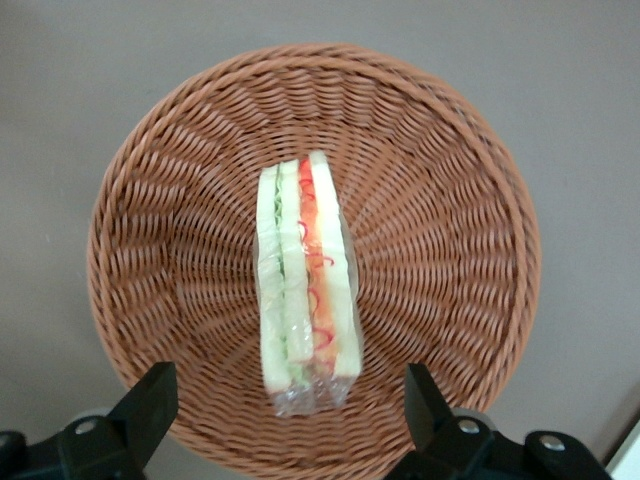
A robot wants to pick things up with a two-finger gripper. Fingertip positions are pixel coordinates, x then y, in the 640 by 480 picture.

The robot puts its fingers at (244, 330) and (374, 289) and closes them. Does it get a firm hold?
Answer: Yes

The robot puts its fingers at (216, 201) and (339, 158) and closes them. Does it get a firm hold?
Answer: No

